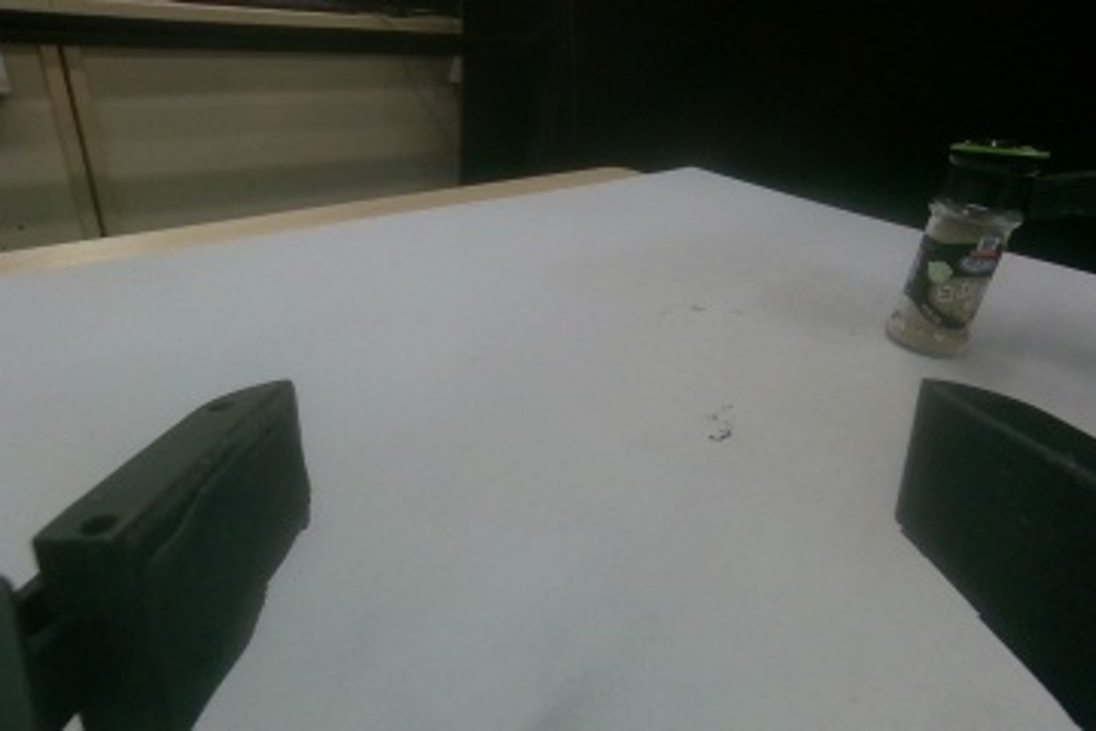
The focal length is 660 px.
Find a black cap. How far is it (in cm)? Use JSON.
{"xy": [994, 169], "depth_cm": 32.2}
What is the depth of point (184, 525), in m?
0.062
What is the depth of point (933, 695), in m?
0.173
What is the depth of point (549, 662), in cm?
17.1
